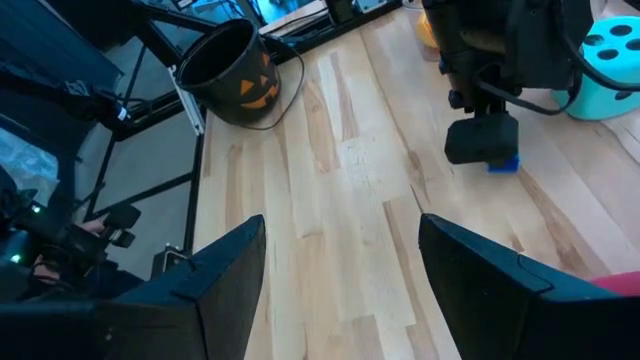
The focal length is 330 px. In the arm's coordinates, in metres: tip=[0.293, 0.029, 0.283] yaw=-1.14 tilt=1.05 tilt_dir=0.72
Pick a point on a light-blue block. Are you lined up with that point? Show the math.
Light-blue block: at (612, 40)
Going straight down, the gripper lands at: (459, 348)
Error right in the image ≈ 0.227 m
Error up in the image ≈ 0.267 m
Image right, in the arm's axes = (cos(yaw), sin(yaw)) = (cos(-1.14), sin(-1.14)) = (0.418, -0.909)
Image up, in the arm's axes = (-sin(yaw), cos(yaw)) = (0.909, 0.418)
Move = error right · image right + error up · image up = 0.227 · (0.418, -0.909) + 0.267 · (0.909, 0.418) = (0.338, -0.095) m
Target = tip + move = (0.293, 0.029) + (0.338, -0.095) = (0.631, -0.066) m
Distance to move = √(0.338² + (-0.095)²) = 0.351 m
Lined up (within 0.02 m)? 0.351 ≥ 0.02, so no
